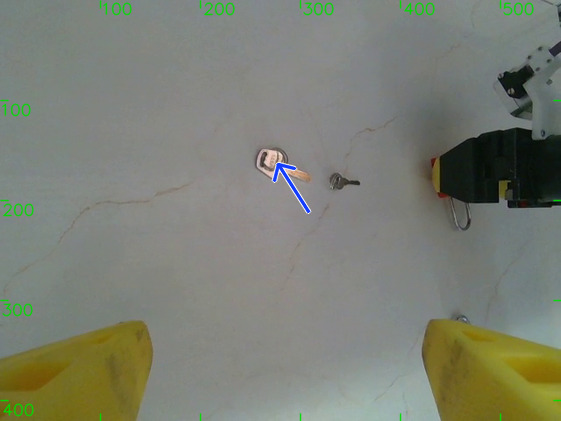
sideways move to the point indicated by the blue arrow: Left: 0.005m.
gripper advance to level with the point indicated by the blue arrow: 0.209m.
